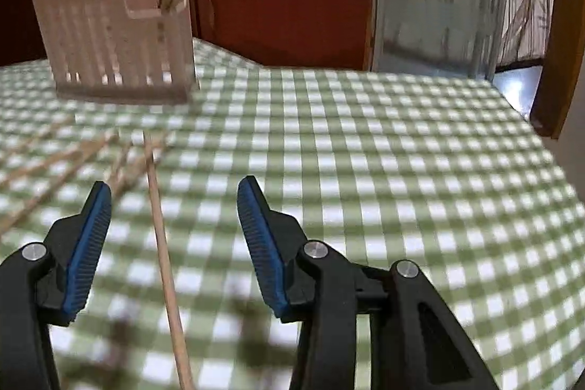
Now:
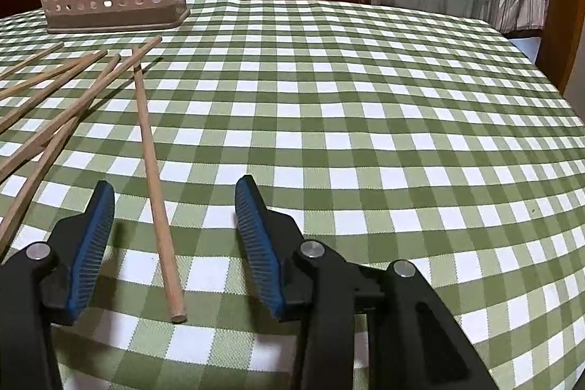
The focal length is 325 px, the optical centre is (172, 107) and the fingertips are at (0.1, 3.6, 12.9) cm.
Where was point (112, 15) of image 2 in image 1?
[122, 91]
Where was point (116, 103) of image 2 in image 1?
[131, 200]
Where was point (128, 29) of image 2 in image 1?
[138, 103]
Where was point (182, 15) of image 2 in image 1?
[191, 88]
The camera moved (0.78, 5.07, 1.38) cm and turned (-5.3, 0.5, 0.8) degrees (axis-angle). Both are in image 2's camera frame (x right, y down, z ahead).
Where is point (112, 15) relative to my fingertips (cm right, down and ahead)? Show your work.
Match in image 1: (122, 91)
Lens distortion: too large to triangulate
Estimated depth ≈ 34.9 cm
Right of the camera ≈ -6.8 cm
Down from the camera ≈ -10.4 cm
Offset = (right, down, depth) − fingertips = (-6.8, -10.4, 34.9) − (0.1, 3.6, 12.9) = (-6.9, -14.0, 22.0) cm
Is that point where the fingertips would close? no
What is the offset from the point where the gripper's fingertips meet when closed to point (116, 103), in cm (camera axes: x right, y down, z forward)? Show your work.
Match in image 1: (131, 200)
Lens distortion: small
With the camera's turn undone = (131, 200) rotated by (5.3, -0.5, -0.8) degrees = (130, 169)
Disparity in y = 169 − 103 = 66 px
Pixels from centre = 169 − 107 = 62 px
Depth = (focal length × move down − pixels from centre × move ahead) ÷ disparity = (325 × 5.07 − 62 × 1.38) ÷ 66 = (1647.75 − 85.56) ÷ 66 = 1562.19 ÷ 66 = 23.7 cm
Right of the camera = (x − centre x) × depth ÷ focal length = (116 − 172) × 23.7 ÷ 325 = -4.1 cm
Down from the camera = (y − centre y) × depth ÷ focal length = (103 − 107) × 23.7 ÷ 325 = -0.3 cm
Offset = (right, down, depth) − fingertips = (-4.1, -0.3, 23.7) − (0.1, 3.6, 12.9) = (-4.2, -3.9, 10.8) cm
Is that point where the fingertips would close? no
